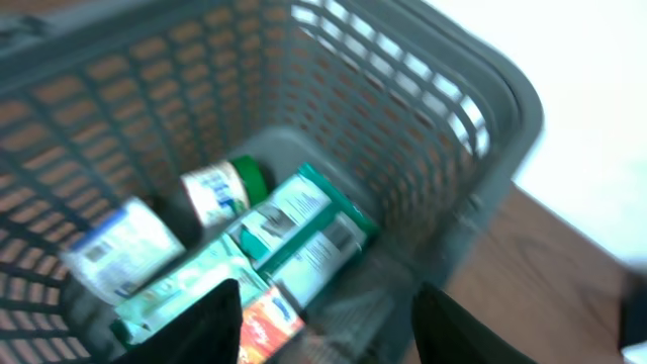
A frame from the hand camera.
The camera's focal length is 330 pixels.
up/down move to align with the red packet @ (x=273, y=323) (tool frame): down by 20.9 cm
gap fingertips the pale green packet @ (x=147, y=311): 31.0 cm
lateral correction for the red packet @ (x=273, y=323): left
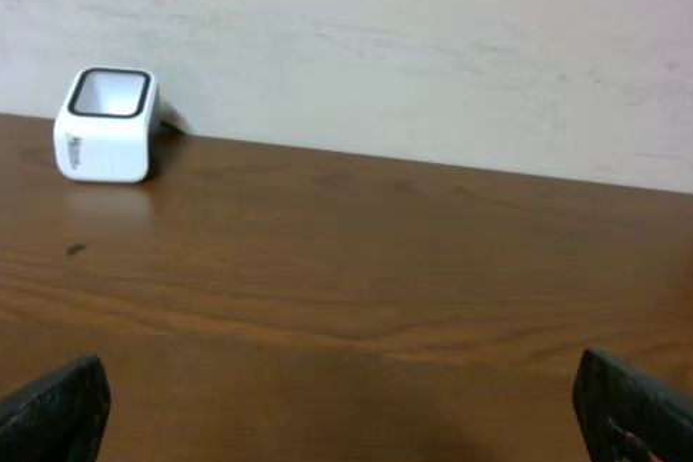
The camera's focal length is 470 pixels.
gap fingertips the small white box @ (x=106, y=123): 43.9 cm
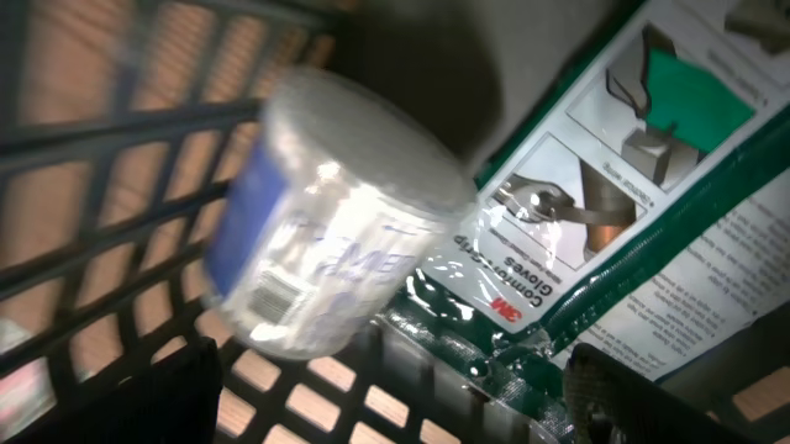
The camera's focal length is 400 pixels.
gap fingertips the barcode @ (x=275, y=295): 5.6 cm
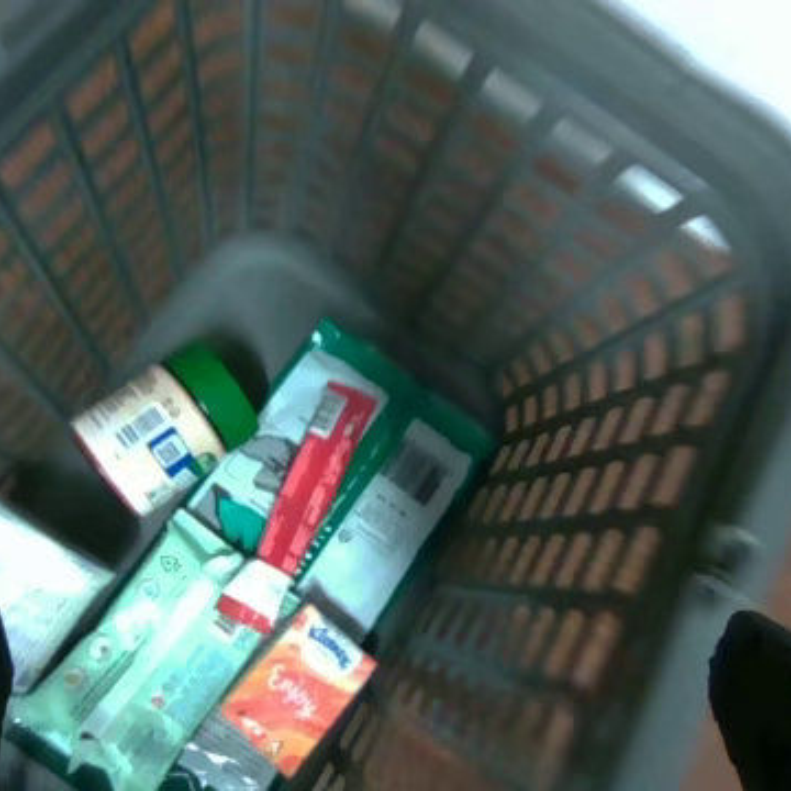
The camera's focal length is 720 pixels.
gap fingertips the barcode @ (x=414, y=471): 35.8 cm
